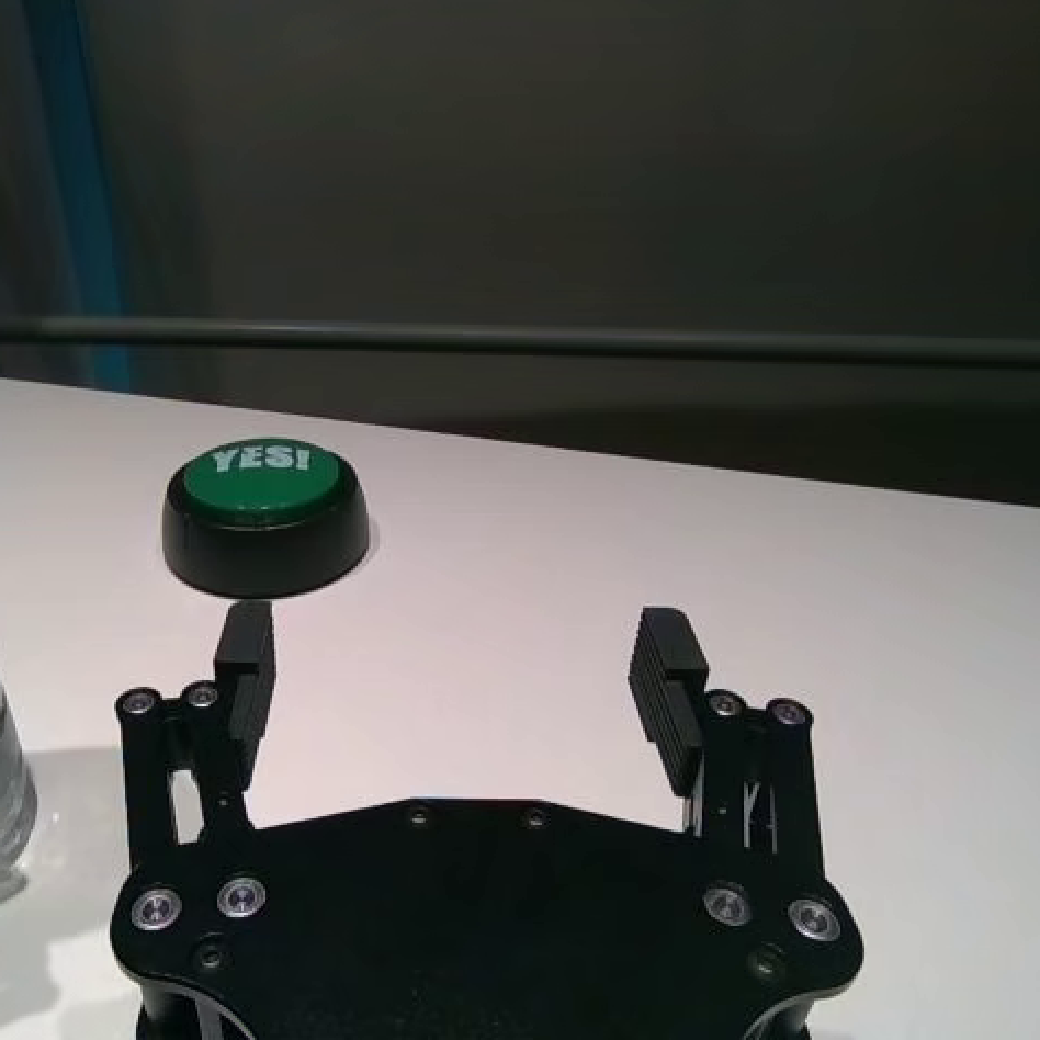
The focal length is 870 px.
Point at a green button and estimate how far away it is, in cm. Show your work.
Position in the image: (268, 481)
Opposite edges: (185, 482), (336, 482)
Size in pixels = 336 − 185 = 151 px
Real size ≈ 6.1 cm
Distance = focal length × real size / size in pixels = 870 × 6.1 / 151 = 35.1 cm
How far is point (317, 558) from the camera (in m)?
0.345
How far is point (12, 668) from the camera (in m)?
0.315
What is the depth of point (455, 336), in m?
0.724
